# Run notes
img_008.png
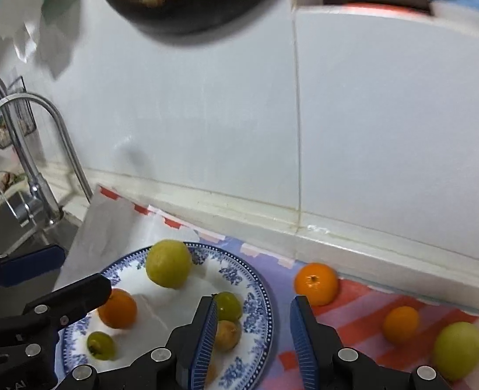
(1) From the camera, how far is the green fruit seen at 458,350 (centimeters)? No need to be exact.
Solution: 13 centimeters
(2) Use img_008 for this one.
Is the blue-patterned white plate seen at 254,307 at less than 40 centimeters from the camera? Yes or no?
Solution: yes
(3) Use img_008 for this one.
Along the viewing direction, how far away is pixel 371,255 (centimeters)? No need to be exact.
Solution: 23 centimeters
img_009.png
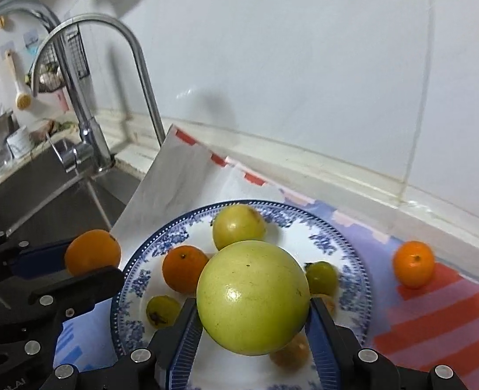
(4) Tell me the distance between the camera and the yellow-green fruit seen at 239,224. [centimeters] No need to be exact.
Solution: 22 centimeters
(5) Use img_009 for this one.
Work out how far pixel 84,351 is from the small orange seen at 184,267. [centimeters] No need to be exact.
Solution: 12 centimeters
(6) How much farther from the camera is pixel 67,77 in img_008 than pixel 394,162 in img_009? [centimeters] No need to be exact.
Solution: 14 centimeters
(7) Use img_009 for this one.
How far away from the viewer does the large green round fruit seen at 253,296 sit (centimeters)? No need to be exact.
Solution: 9 centimeters
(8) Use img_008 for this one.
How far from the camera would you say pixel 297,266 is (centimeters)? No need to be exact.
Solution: 27 centimeters
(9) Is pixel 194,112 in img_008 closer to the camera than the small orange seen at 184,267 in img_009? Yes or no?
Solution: no
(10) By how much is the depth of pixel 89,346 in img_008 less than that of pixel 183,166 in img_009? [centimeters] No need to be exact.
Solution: 10 centimeters
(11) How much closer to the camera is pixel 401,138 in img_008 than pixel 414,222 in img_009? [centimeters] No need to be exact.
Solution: 3 centimeters
